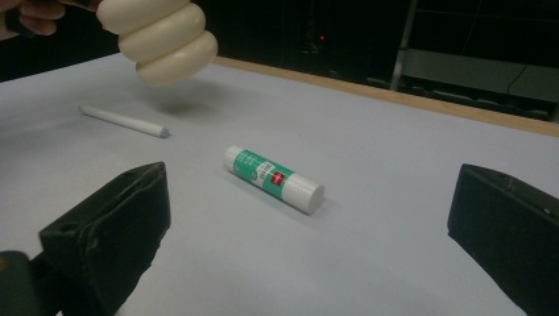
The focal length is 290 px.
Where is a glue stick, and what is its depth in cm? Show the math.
Pixel: (299, 191)
Edges: (266, 190), (279, 164)
Size in the image = √((279 − 266)² + (190 − 164)²) = 29 px
Physical size ≈ 2.4 cm
Distance from the camera = focal length × physical size ÷ size in the image = 290 × 2.4 ÷ 29 = 24.0 cm
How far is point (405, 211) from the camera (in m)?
0.23
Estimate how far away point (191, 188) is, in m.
0.26
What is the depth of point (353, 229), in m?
0.22
